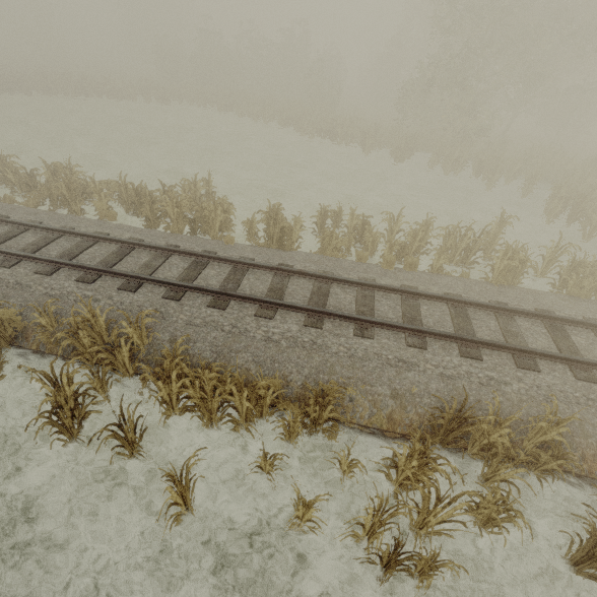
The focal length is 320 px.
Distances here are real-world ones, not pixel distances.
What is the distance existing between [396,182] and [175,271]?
617 inches

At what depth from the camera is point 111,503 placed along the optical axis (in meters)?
5.52

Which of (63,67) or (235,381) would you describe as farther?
(63,67)

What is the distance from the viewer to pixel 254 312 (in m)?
8.09

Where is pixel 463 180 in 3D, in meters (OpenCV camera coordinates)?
(10.48, -7.52, 20.93)

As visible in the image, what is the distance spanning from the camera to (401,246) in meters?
11.7

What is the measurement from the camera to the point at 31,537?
199 inches

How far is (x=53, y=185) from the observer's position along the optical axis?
540 inches

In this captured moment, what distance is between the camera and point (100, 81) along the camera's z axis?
1251 inches

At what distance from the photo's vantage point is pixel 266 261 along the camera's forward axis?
997 cm

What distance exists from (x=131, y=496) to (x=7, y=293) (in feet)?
20.4

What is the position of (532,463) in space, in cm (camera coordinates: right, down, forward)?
(452, 319, 635)

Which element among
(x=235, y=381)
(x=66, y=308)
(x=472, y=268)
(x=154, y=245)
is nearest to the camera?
(x=235, y=381)

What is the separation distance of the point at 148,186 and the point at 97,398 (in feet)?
44.7

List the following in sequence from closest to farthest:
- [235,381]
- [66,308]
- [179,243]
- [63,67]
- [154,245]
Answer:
[235,381] → [66,308] → [154,245] → [179,243] → [63,67]

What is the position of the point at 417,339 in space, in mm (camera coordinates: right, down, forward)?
(2814, 974, 7730)

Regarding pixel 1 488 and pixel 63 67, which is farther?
pixel 63 67

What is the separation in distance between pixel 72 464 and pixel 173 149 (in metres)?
22.0

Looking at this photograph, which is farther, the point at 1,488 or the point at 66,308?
the point at 66,308

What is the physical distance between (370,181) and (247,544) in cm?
1905
